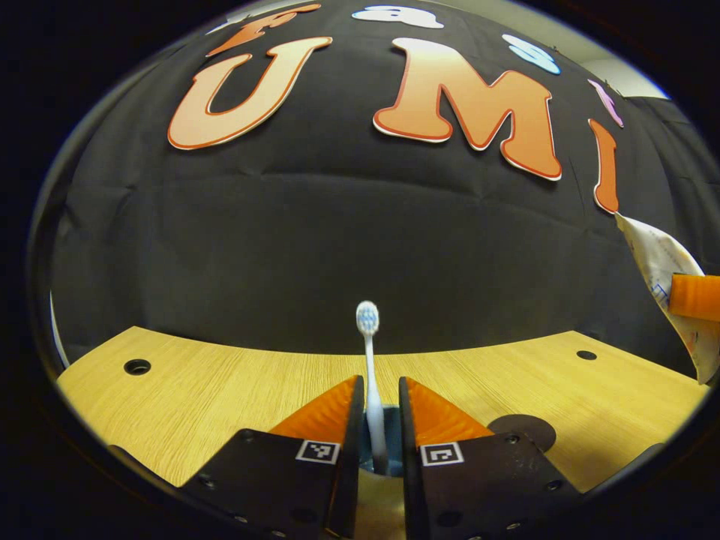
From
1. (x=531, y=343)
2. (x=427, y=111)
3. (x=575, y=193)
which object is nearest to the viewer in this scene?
(x=427, y=111)

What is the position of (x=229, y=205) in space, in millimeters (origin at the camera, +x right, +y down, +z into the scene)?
(-203, -112, 320)

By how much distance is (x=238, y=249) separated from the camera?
339 millimetres

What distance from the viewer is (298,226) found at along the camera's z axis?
0.337 metres

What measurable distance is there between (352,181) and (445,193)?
146mm

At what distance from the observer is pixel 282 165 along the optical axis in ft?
1.017

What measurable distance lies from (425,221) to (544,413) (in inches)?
15.02

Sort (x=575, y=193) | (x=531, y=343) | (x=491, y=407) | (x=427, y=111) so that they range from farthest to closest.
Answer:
1. (x=531, y=343)
2. (x=575, y=193)
3. (x=427, y=111)
4. (x=491, y=407)

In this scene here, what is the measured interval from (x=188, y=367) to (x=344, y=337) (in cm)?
28.6

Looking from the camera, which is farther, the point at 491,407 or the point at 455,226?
the point at 455,226

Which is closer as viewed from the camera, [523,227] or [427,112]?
[427,112]

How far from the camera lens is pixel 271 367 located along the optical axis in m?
0.344

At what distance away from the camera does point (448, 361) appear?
1.272 ft

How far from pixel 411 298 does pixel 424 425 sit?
31.3 cm

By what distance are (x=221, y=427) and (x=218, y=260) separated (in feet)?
0.917

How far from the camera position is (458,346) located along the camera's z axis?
429 mm

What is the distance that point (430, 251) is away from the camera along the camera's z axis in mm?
365

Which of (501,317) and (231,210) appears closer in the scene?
(231,210)

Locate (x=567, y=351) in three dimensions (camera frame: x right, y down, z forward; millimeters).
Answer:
(478, 215, 369)

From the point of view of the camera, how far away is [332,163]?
31.5 centimetres

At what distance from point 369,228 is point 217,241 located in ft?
0.797

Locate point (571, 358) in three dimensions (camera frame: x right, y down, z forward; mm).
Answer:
(462, 221, 337)

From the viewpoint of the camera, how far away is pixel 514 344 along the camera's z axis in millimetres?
443
